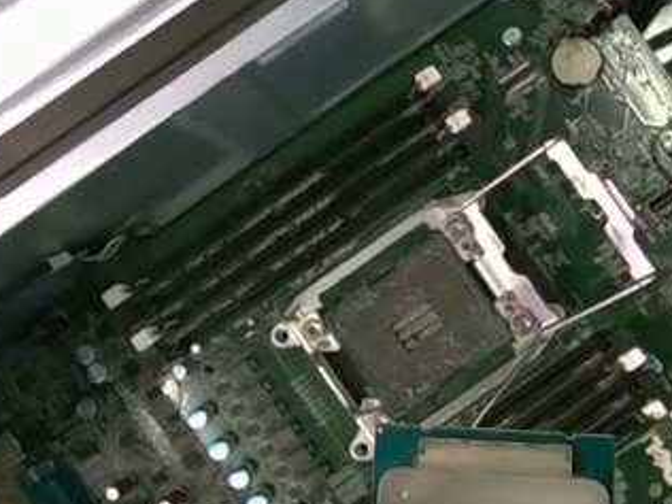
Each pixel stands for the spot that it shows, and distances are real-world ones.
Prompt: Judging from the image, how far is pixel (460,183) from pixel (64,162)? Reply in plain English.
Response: Roughly 178 mm.

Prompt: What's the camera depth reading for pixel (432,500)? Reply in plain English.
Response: Maybe 153 mm.

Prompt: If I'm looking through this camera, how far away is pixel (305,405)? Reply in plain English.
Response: Approximately 345 mm.

